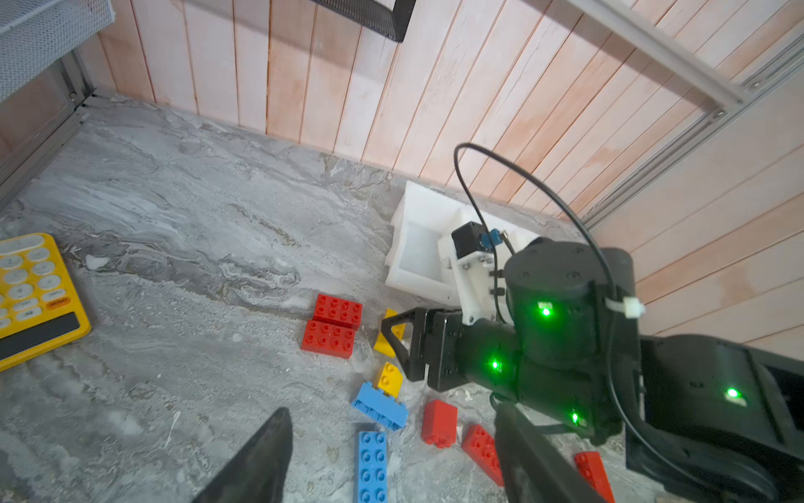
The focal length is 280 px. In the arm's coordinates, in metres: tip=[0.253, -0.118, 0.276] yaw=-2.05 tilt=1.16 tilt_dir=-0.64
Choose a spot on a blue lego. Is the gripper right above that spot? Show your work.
Blue lego: at (378, 405)
Where the gripper would land: (301, 476)
Offset right in the image ≈ 0.072 m
Offset up in the image ≈ 0.061 m
Image right, in the arm's axes = (cos(yaw), sin(yaw)) = (cos(-2.05), sin(-2.05)) = (-0.461, -0.887)
Image up, in the arm's axes = (-sin(yaw), cos(yaw)) = (0.887, -0.461)
Move = offset right * image right + offset up * image up = 0.072 * (-0.461, -0.887) + 0.061 * (0.887, -0.461) = (0.021, -0.092) m
Goal = tip + move = (0.253, -0.118) + (0.021, -0.092) = (0.274, -0.210) m
Length of the move = sqrt(0.021^2 + (-0.092)^2) = 0.094 m
Lined up (within 0.02 m)? 0.094 >= 0.02, so no
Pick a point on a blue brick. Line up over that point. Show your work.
Blue brick: at (372, 449)
Where the gripper would land: (301, 476)
Offset right in the image ≈ 0.071 m
Offset up in the image ≈ 0.022 m
Image right, in the arm's axes = (cos(yaw), sin(yaw)) = (cos(-2.05), sin(-2.05)) = (-0.461, -0.887)
Image up, in the arm's axes = (-sin(yaw), cos(yaw)) = (0.887, -0.461)
Move = offset right * image right + offset up * image up = 0.071 * (-0.461, -0.887) + 0.022 * (0.887, -0.461) = (-0.013, -0.073) m
Goal = tip + move = (0.253, -0.118) + (-0.013, -0.073) = (0.240, -0.191) m
Length of the move = sqrt((-0.013)^2 + (-0.073)^2) = 0.074 m
Lined up already (within 0.02 m)? 0.074 >= 0.02, so no
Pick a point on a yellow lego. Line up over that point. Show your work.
Yellow lego: at (389, 381)
Where the gripper would land: (301, 476)
Offset right in the image ≈ 0.086 m
Offset up in the image ≈ 0.088 m
Image right, in the arm's axes = (cos(yaw), sin(yaw)) = (cos(-2.05), sin(-2.05)) = (-0.461, -0.887)
Image up, in the arm's axes = (-sin(yaw), cos(yaw)) = (0.887, -0.461)
Move = offset right * image right + offset up * image up = 0.086 * (-0.461, -0.887) + 0.088 * (0.887, -0.461) = (0.038, -0.117) m
Goal = tip + move = (0.253, -0.118) + (0.038, -0.117) = (0.291, -0.235) m
Length of the move = sqrt(0.038^2 + (-0.117)^2) = 0.123 m
Lined up already (within 0.02 m)? 0.123 >= 0.02, so no
